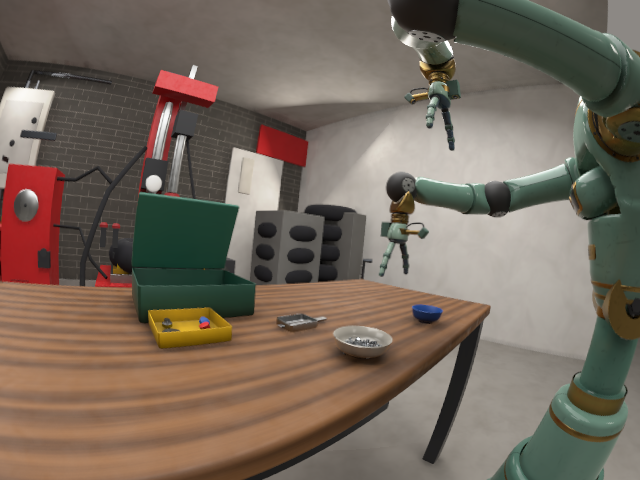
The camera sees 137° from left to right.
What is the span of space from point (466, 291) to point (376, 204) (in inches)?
71.45

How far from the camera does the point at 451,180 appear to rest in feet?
10.08

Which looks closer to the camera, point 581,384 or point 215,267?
point 581,384

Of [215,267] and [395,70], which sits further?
[395,70]

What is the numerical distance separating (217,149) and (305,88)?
171.6 cm

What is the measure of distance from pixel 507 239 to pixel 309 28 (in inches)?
123.56

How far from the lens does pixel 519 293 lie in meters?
2.37

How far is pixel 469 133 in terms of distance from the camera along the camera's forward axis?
2.87m

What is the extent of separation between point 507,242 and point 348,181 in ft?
8.70

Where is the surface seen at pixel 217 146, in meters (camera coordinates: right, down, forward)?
(-1.678, -1.531, 3.992)

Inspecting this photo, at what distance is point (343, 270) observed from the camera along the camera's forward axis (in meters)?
3.83

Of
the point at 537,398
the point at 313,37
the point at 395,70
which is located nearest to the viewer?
the point at 537,398

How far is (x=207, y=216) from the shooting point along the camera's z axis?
66.3 cm

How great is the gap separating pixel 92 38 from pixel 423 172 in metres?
4.72

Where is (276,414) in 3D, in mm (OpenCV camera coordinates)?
(-50, 202, 262)

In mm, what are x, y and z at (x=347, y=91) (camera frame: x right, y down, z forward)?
(398, -2151, 3464)

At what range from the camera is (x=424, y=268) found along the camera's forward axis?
329.8cm

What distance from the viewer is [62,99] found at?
212.2 centimetres

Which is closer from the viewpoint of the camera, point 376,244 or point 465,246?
point 465,246

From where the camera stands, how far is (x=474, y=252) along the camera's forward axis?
2.82m

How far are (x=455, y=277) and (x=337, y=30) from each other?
3108 mm

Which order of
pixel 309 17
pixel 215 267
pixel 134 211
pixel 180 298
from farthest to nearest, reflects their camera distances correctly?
pixel 134 211, pixel 309 17, pixel 215 267, pixel 180 298

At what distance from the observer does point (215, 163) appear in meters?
4.01
